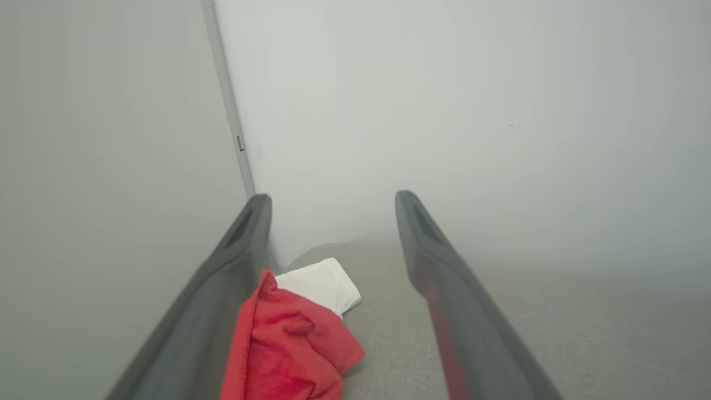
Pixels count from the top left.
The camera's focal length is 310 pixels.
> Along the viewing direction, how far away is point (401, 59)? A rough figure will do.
0.53 m
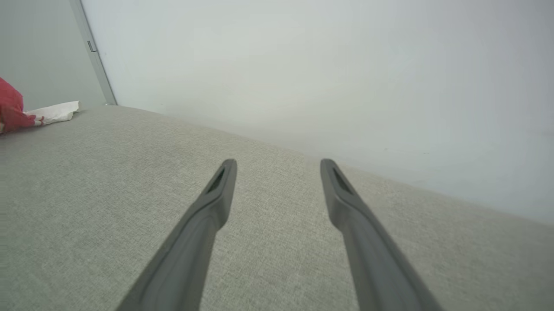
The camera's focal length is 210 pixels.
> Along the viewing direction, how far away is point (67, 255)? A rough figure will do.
0.17 m
